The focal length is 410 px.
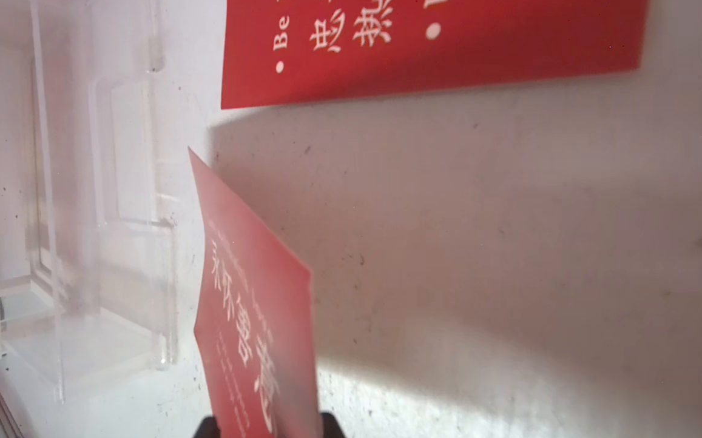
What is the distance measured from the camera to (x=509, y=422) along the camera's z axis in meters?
0.124

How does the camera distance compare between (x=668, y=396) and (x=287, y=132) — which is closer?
(x=668, y=396)

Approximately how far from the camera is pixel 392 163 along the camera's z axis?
0.136 metres

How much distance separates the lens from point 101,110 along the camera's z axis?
25.7 cm

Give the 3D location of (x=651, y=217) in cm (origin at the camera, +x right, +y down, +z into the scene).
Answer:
(6.3, -0.1, 10.3)

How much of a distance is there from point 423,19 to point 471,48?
0.68 inches

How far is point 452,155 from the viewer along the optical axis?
12.5cm

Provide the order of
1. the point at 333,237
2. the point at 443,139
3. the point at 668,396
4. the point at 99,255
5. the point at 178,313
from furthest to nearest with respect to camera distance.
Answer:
1. the point at 99,255
2. the point at 178,313
3. the point at 333,237
4. the point at 443,139
5. the point at 668,396

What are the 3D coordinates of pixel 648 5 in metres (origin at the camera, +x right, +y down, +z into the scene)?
(0.061, -0.042, 0.099)

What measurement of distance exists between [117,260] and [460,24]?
0.821 ft

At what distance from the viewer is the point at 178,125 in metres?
0.204

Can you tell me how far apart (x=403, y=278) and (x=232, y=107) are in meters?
0.101

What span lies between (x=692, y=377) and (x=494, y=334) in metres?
0.038

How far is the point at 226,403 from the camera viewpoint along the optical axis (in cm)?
11.6

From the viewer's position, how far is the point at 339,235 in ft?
0.494

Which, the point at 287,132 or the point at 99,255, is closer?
the point at 287,132

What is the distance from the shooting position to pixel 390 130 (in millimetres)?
135

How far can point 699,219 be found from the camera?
99 mm

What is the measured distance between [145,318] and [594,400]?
22.9cm

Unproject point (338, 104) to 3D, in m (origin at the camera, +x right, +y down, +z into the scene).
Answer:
(-0.005, -0.038, 0.146)

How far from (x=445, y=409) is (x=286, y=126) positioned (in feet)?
0.350

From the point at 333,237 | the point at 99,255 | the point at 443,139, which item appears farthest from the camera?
the point at 99,255

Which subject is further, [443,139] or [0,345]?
[0,345]
